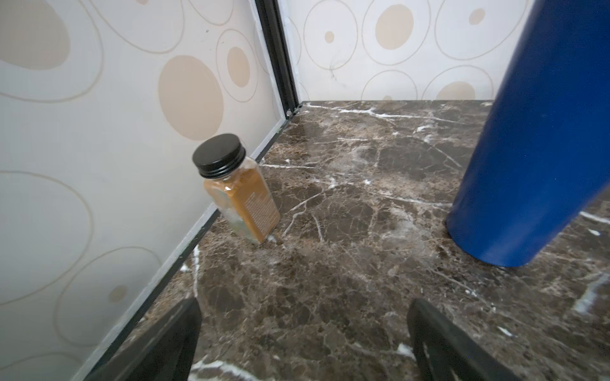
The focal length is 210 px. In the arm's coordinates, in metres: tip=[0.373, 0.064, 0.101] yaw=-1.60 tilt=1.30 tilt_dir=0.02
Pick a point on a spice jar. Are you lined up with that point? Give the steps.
Spice jar: pixel (240, 194)
Going straight down, the gripper lands at: (326, 360)
Offset right in the image ≈ -0.061 m
Offset up in the image ≈ 0.102 m
Image right, in the arm's axes = (cos(yaw), sin(yaw)) = (cos(-1.60), sin(-1.60)) = (-0.029, -1.000)
Image up, in the arm's axes = (-sin(yaw), cos(yaw)) = (1.000, -0.029)
Move = offset right * image right + offset up * image up = -0.061 * (-0.029, -1.000) + 0.102 * (1.000, -0.029) = (0.104, 0.058) m
Goal = tip + move = (0.373, 0.064) + (0.104, 0.058) = (0.477, 0.122) m
Length of the move = sqrt(0.104^2 + 0.058^2) = 0.119 m
Lined up (within 0.02 m)? 0.119 >= 0.02, so no
